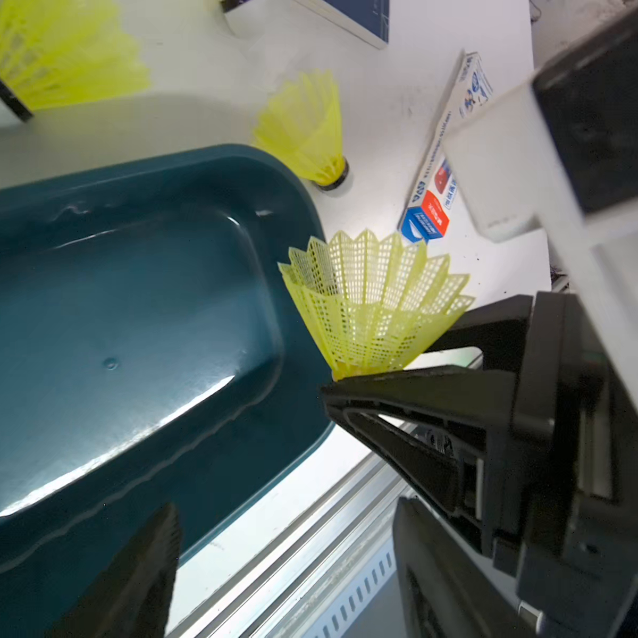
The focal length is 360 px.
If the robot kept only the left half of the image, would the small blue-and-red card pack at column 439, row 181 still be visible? No
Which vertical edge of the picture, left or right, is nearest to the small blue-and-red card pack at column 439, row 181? Right
